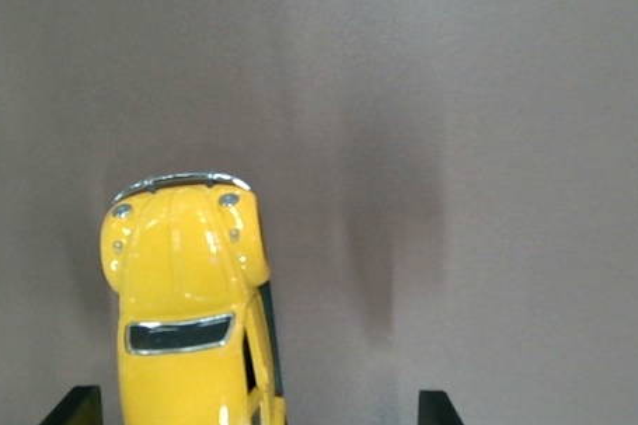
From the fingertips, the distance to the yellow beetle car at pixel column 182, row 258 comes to 2.2 inches.
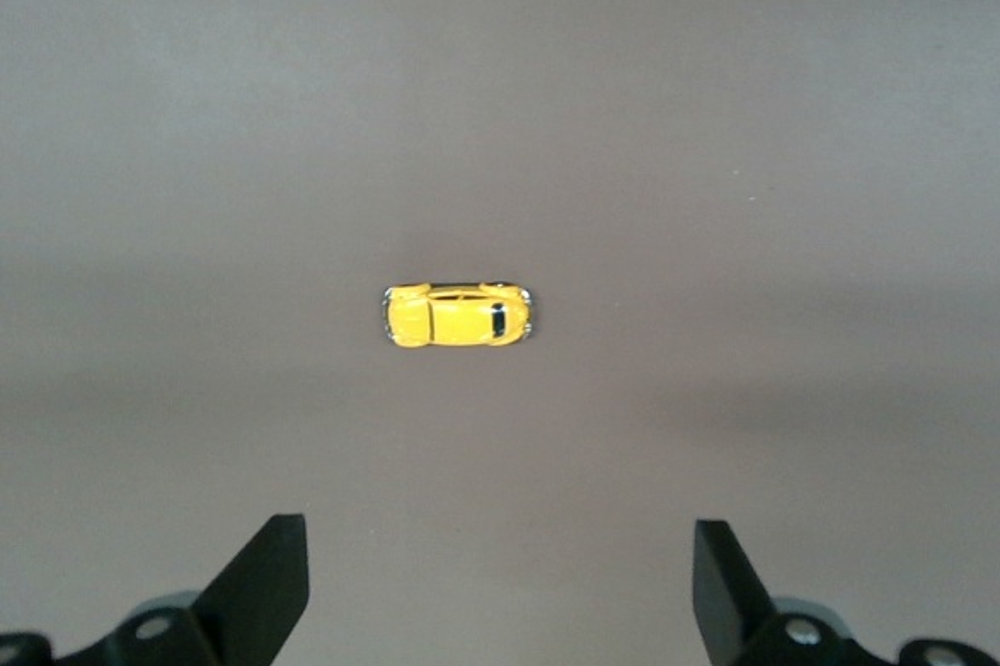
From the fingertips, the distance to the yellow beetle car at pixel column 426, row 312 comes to 13.0 inches.
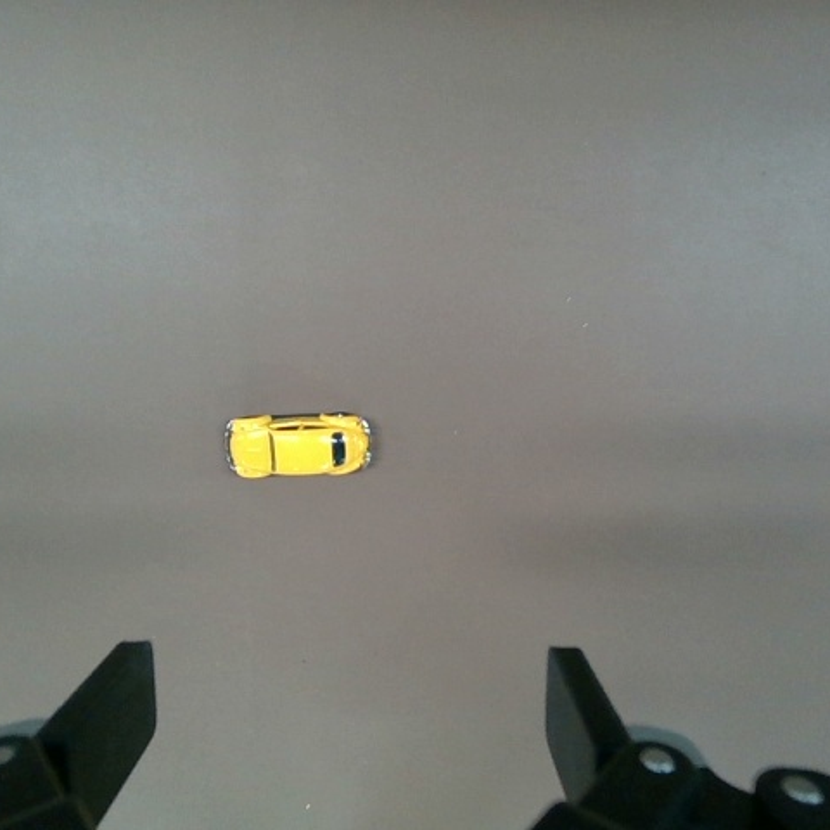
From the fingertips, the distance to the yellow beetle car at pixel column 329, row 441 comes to 13.3 inches.
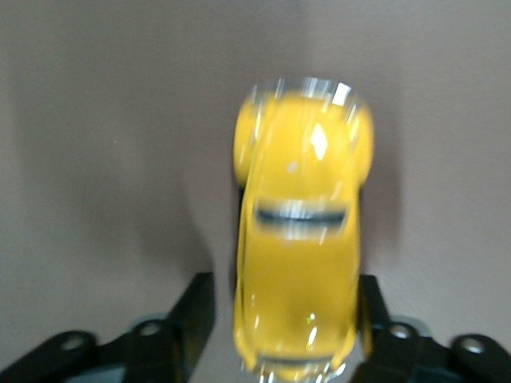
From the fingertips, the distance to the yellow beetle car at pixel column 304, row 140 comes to 2.9 inches.
